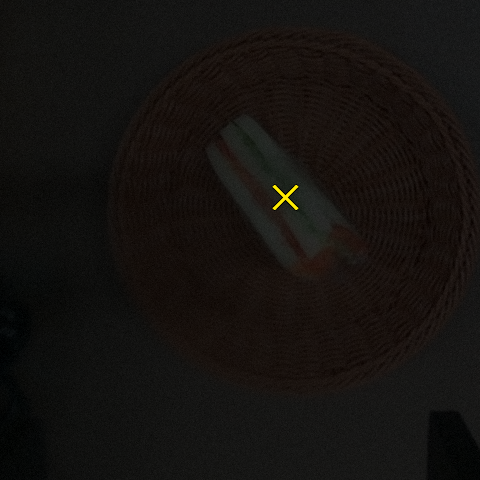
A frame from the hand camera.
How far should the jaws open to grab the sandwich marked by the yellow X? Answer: About 5.5 cm across.
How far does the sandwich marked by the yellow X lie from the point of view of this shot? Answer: 46.6 cm.
